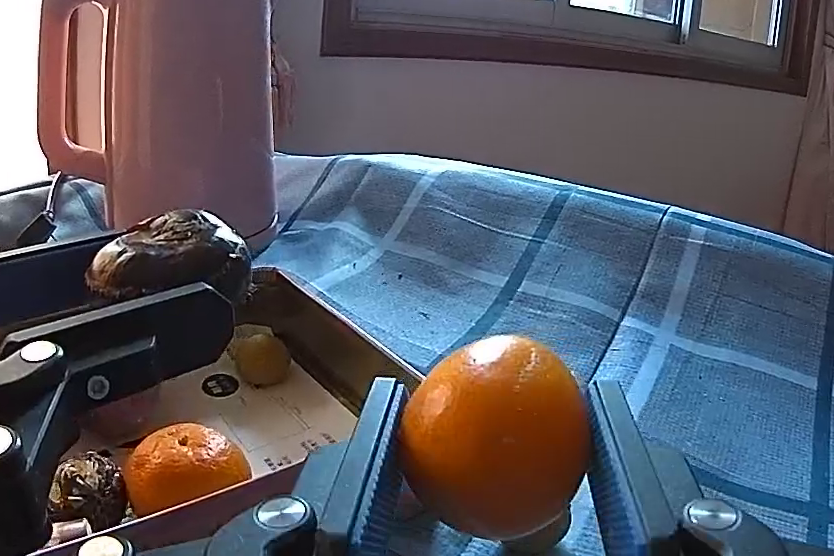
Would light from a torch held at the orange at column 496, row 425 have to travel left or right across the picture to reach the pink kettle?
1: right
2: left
2
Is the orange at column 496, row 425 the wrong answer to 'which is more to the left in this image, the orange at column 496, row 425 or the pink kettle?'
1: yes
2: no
1
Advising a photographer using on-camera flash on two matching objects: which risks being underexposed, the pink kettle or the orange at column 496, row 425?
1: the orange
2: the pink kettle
2
